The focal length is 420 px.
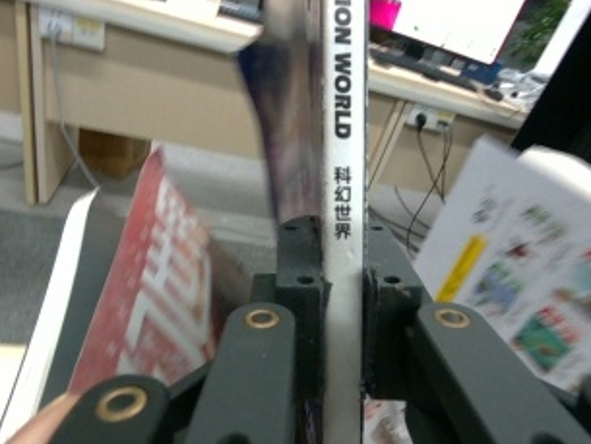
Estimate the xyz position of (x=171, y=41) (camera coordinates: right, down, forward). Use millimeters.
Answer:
(-372, -542, 1257)

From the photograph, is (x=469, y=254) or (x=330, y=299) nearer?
(x=330, y=299)

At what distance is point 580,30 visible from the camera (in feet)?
3.724

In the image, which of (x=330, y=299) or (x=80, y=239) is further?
(x=80, y=239)

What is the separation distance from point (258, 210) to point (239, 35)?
2.741 ft

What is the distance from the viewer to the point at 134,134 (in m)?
1.419

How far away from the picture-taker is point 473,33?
1682 mm

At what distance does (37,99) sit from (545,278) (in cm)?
148.1

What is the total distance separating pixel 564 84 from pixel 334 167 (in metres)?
1.413

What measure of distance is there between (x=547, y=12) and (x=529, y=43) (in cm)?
35.3

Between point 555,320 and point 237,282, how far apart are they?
0.159 m

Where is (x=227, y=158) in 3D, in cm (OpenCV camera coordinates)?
(-36.8, -34.8, 228.6)

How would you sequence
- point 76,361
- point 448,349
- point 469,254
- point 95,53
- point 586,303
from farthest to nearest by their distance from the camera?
point 95,53 → point 469,254 → point 586,303 → point 76,361 → point 448,349

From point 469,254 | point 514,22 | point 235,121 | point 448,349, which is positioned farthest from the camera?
point 514,22

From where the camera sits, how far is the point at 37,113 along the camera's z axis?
1.319 m

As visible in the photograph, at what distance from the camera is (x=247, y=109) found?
1.418 metres

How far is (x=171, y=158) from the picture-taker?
2093 millimetres

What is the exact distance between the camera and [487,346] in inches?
2.57

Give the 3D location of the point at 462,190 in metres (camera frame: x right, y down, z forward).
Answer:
(0.095, -0.018, 0.238)

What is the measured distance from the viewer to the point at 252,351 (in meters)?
0.063

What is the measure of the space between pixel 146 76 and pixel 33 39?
313mm

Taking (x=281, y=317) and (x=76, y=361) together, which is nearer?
(x=281, y=317)

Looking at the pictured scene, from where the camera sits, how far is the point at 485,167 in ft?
0.737
